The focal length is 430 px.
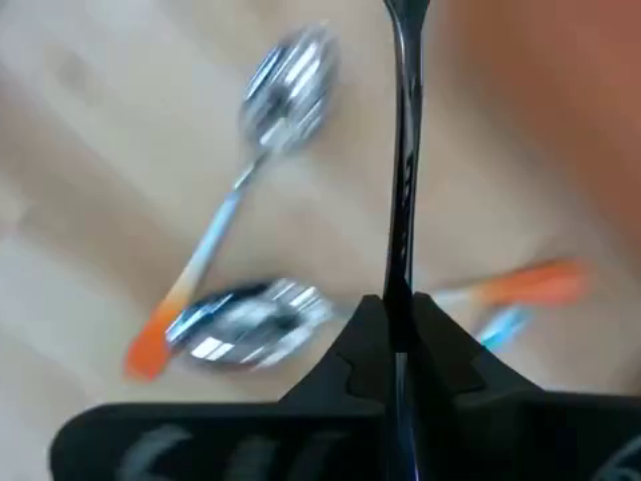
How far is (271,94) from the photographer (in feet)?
0.681

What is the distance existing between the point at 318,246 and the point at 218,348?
6.8cm

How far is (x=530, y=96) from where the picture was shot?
218 mm

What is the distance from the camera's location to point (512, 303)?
223 mm

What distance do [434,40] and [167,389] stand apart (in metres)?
0.214

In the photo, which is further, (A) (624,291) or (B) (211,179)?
(A) (624,291)

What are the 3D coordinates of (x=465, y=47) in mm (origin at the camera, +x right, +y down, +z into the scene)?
(73, -97, 213)

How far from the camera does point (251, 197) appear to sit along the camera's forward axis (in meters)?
0.209

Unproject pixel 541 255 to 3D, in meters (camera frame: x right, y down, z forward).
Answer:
(0.118, 0.008, 0.223)

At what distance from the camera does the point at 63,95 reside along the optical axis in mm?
201

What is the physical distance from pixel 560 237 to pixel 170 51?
216 millimetres

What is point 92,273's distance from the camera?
0.204 metres

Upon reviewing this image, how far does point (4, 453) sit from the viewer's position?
0.203m

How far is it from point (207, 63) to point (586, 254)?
21.8 centimetres

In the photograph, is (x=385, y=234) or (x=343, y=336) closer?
(x=343, y=336)

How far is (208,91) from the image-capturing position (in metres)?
0.206

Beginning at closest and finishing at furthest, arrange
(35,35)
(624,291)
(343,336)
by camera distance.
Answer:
(343,336) → (35,35) → (624,291)
